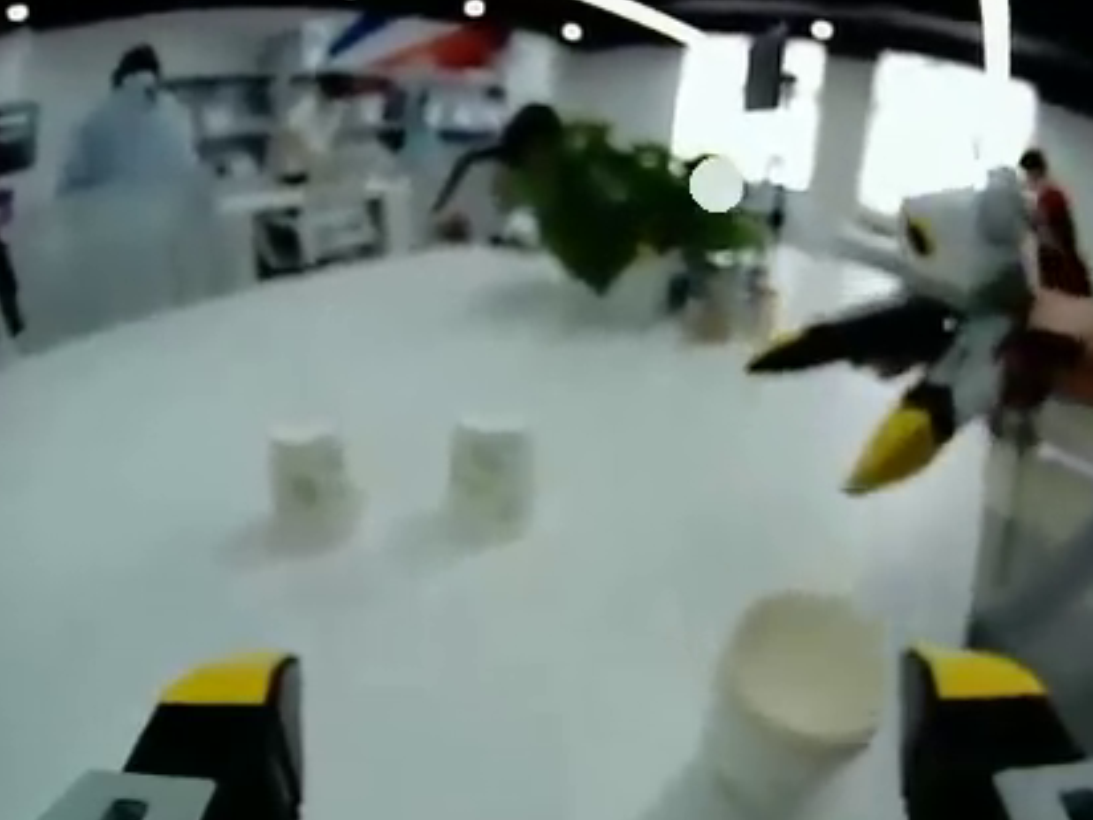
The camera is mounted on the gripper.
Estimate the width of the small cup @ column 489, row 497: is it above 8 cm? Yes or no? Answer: No.
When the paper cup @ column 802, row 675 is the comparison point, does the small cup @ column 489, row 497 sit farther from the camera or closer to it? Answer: Farther.
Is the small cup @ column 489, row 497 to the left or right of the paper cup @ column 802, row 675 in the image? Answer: Left.
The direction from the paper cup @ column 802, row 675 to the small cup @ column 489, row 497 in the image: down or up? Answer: Up.
